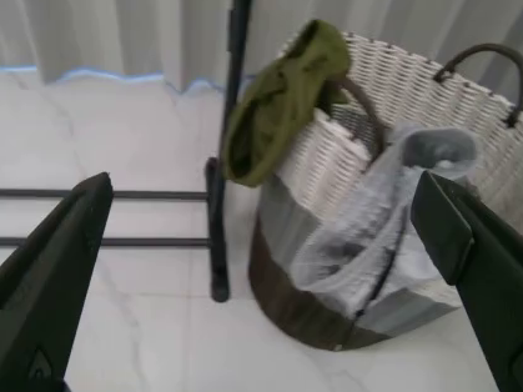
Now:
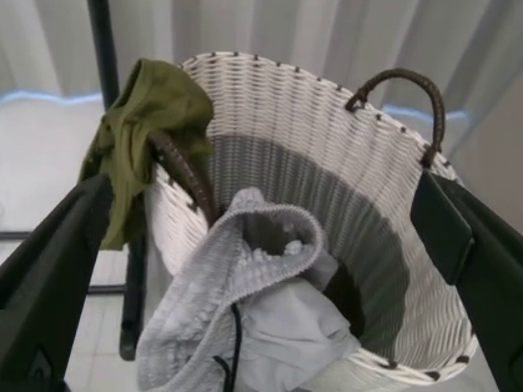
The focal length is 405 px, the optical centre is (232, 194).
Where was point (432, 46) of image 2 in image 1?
[468, 41]
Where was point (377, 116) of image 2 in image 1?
[465, 84]
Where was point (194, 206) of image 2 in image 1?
[352, 138]
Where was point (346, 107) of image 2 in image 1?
[434, 78]
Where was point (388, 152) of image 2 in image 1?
[471, 115]
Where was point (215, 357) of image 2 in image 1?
[384, 247]
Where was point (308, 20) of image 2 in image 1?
[360, 12]
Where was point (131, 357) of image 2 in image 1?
[222, 299]
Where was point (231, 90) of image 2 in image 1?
hidden
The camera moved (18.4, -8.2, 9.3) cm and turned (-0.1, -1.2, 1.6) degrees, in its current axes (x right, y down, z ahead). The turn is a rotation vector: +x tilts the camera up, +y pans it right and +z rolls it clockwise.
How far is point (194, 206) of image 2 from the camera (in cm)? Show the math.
In image 1: (352, 138)
Lens distortion: small
With the camera's turn undone = (352, 138) rotated by (0.1, 1.2, -1.6) degrees = (360, 133)
Parallax in x = 360 - 194 = 166 px
Pixels from centre = 360 - 232 = 128 px
Depth = (focal length × move right - pixels from centre × move ahead) / parallax = (405 × 18.4 - 128 × 9.3) / 166 = (7452 - 1190.4) / 166 = 6261.6 / 166 = 37.7 cm
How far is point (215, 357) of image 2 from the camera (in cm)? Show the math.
In image 1: (384, 247)
Lens distortion: small
With the camera's turn undone = (384, 247) rotated by (0.1, 1.2, -1.6) degrees = (395, 242)
Parallax in x = 395 - 215 = 180 px
Pixels from centre = 395 - 232 = 163 px
Depth = (focal length × move right - pixels from centre × move ahead) / parallax = (405 × 18.4 - 163 × 9.3) / 180 = (7452 - 1515.9) / 180 = 5936.1 / 180 = 33.0 cm
